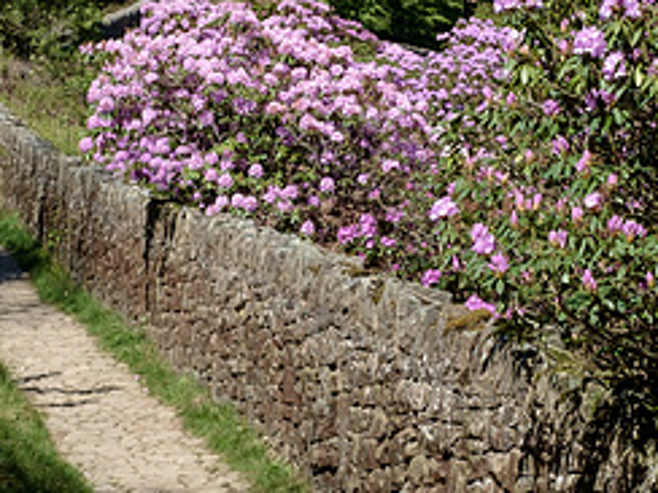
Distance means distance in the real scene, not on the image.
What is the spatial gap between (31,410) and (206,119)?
4530 mm

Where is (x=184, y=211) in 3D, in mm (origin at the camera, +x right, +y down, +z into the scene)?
(-1680, -412, 16199)

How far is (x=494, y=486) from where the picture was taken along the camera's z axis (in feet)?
29.3

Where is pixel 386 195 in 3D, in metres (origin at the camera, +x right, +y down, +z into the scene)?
(0.67, -0.60, 15.99)

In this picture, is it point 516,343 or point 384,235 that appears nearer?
point 516,343

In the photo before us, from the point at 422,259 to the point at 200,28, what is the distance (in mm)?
4977

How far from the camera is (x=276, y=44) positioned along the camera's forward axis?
670 inches

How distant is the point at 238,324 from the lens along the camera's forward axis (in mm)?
14133

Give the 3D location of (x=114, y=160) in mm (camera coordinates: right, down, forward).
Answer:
(-2781, -1125, 18037)

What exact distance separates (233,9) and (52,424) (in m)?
6.10

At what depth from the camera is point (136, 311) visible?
17.7 metres

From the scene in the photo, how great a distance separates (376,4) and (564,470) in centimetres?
6724

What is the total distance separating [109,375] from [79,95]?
1888 centimetres

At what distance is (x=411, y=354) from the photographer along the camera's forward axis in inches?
404

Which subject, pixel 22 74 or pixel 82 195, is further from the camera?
pixel 22 74

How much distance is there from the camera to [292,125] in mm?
16311

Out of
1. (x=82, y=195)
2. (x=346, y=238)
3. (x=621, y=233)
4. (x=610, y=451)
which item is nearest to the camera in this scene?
(x=621, y=233)

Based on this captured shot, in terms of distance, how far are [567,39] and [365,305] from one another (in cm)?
463

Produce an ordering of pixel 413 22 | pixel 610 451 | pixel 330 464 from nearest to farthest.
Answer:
1. pixel 610 451
2. pixel 330 464
3. pixel 413 22

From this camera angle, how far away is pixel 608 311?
6.98m

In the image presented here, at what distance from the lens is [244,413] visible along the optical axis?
14.0 m

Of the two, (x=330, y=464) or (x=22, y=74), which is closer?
(x=330, y=464)

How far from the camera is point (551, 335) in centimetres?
874
